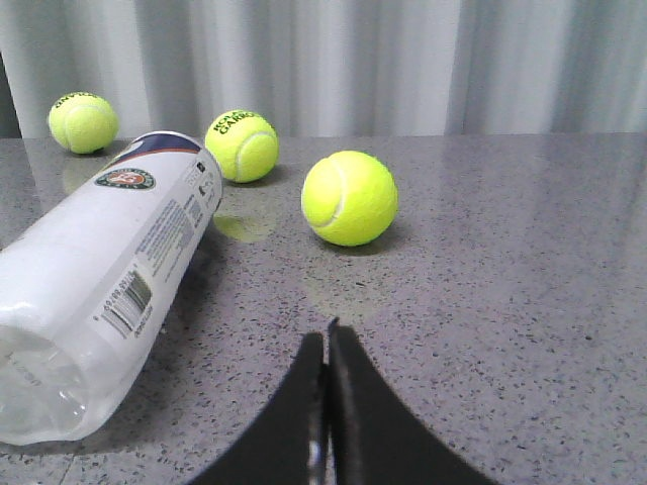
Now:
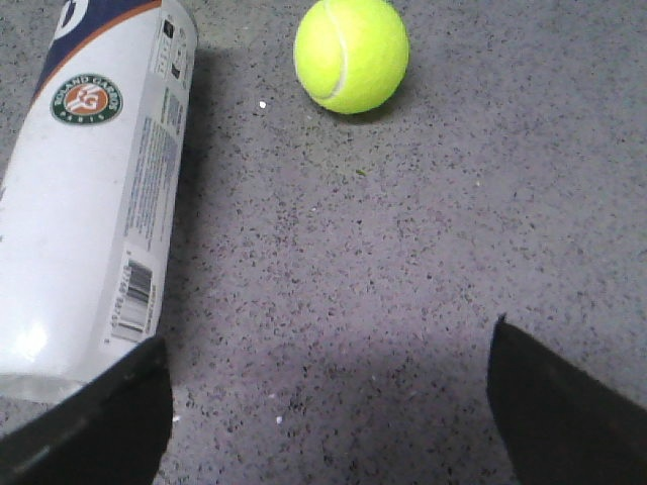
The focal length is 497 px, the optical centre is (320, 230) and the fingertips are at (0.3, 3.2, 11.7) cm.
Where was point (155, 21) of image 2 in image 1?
[191, 158]
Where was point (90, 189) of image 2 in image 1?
[114, 218]
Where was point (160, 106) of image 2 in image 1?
[185, 200]
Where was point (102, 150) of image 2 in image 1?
[131, 202]
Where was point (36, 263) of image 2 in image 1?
[51, 246]
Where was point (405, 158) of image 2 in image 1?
[402, 275]
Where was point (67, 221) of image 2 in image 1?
[88, 229]
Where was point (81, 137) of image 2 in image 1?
[115, 193]
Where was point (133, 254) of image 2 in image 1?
[139, 269]
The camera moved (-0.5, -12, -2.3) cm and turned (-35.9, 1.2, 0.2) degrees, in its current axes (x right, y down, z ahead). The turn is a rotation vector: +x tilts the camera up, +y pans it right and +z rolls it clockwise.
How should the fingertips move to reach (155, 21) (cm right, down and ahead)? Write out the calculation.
Match in image 1: (191, 158)
Lens distortion: small
With the camera's turn undone = (191, 158) rotated by (35.9, -1.2, -0.2) degrees = (127, -254)
Shift in y = -254 - 21 = -275 px
Pixels from centre = -254 - 230 = -484 px
Depth = (focal length * move down - pixels from centre * move ahead) / shift = (497 * (-12) - (-484) * (-2.3)) / (-275) = (-5964 - 1113.2) / (-275) = -7077.2 / (-275) = 25.7 cm
Right of the camera = (x - centre x) * depth / focal length = (155 - 320) * 25.7 / 497 = -8.5 cm
Down from the camera = (y - centre y) * depth / focal length = (21 - 230) * 25.7 / 497 = -10.8 cm
From the fingertips = (right, down, depth) - fingertips = (-8.5, -10.8, 25.7) - (0.3, 3.2, 11.7) = (-8.8, -14.0, 14.0) cm
Is that point where the fingertips would close? no
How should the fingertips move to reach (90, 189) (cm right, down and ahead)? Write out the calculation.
Match in image 1: (114, 218)
Lens distortion: small
With the camera's turn undone = (114, 218) rotated by (35.9, -1.2, -0.2) degrees = (46, -150)
Shift in y = -150 - 189 = -339 px
Pixels from centre = -150 - 230 = -380 px
Depth = (focal length * move down - pixels from centre * move ahead) / shift = (497 * (-12) - (-380) * (-2.3)) / (-339) = (-5964 - 874) / (-339) = -6838 / (-339) = 20.2 cm
Right of the camera = (x - centre x) * depth / focal length = (90 - 320) * 20.2 / 497 = -9.3 cm
Down from the camera = (y - centre y) * depth / focal length = (189 - 230) * 20.2 / 497 = -1.7 cm
From the fingertips = (right, down, depth) - fingertips = (-9.3, -1.7, 20.2) - (0.3, 3.2, 11.7) = (-9.6, -4.9, 8.5) cm
Is that point where the fingertips would close? no
